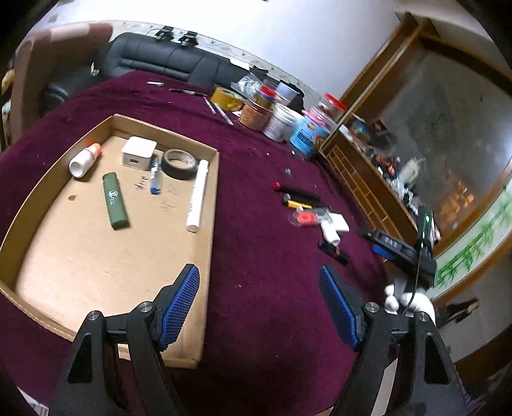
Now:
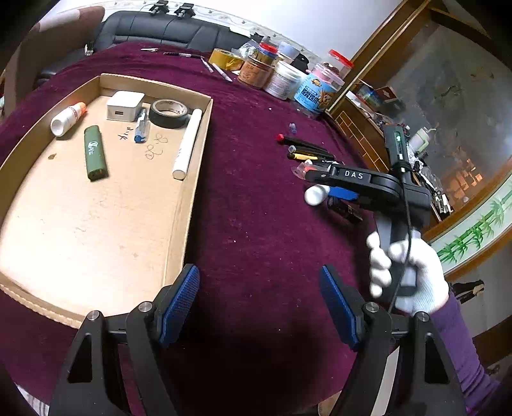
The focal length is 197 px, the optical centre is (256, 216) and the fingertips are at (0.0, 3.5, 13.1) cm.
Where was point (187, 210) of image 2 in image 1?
[204, 264]
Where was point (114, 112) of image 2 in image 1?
[129, 159]
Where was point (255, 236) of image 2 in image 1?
[258, 282]
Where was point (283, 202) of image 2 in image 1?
[280, 251]
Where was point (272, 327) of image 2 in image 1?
[272, 356]
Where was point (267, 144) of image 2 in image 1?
[265, 194]
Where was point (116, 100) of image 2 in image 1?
[131, 148]
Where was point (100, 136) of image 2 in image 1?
[118, 184]
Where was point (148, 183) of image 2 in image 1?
[166, 235]
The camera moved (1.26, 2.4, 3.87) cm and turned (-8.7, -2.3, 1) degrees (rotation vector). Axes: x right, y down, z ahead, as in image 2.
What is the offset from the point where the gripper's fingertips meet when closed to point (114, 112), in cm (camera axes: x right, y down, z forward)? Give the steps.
In image 1: (129, 159)
Lens distortion: too large to triangulate
Depth by eye: about 17.1 cm
Right of the camera: about -17.8 cm
Down from the camera: about -13.0 cm
Offset = (right, down, depth) - fingertips = (-17.8, -13.0, 17.1) - (0.0, 3.5, 13.1) = (-17.8, -16.5, 4.0) cm
Between the fingers? no
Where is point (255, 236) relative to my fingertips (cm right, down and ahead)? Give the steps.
In image 1: (258, 282)
Lens distortion: too large to triangulate
Depth by eye: about 19.9 cm
Right of the camera = (x - centre x) * depth / focal length = (255 - 256) * 19.9 / 197 = -0.1 cm
Down from the camera = (y - centre y) * depth / focal length = (236 - 216) * 19.9 / 197 = 2.0 cm
Offset = (right, down, depth) - fingertips = (-0.1, 2.0, 19.9) - (0.0, 3.5, 13.1) = (-0.1, -1.5, 6.8) cm
Between the fingers? no
